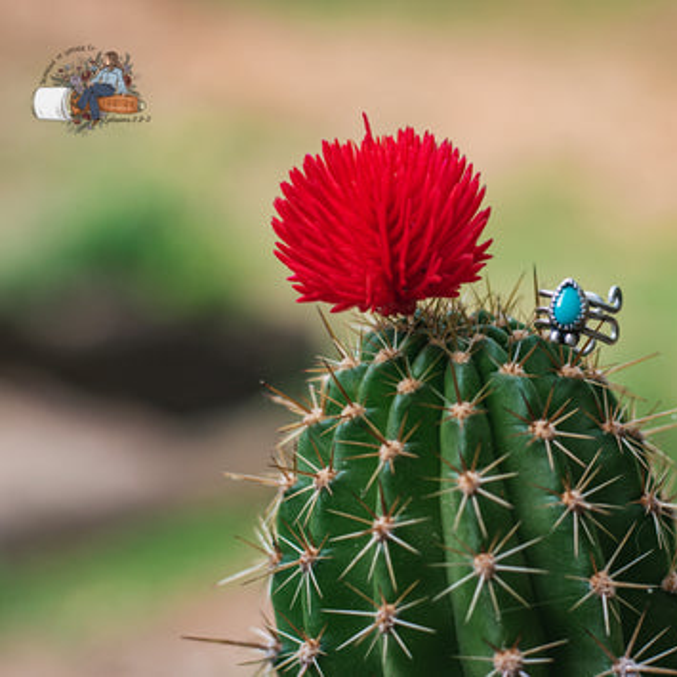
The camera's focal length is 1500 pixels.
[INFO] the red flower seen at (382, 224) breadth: 2.0 in
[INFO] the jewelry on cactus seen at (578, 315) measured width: 0.8 in
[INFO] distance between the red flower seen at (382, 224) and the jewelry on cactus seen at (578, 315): 2.2 in
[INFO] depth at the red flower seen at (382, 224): 14.0 in
